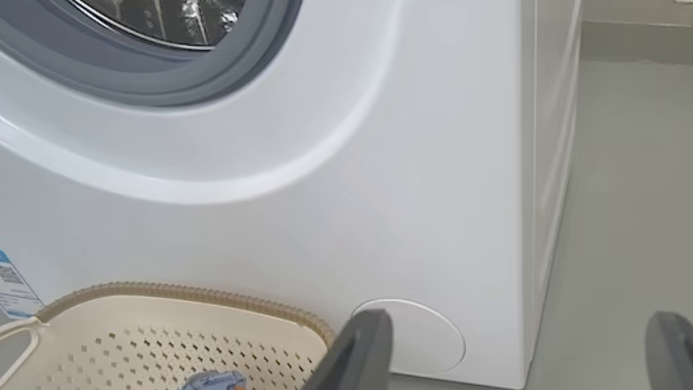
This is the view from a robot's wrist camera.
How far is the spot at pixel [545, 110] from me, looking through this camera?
509 millimeters
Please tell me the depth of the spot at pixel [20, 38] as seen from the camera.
565 millimeters
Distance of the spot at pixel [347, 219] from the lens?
522 millimeters
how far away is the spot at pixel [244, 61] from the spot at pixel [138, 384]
360 millimeters
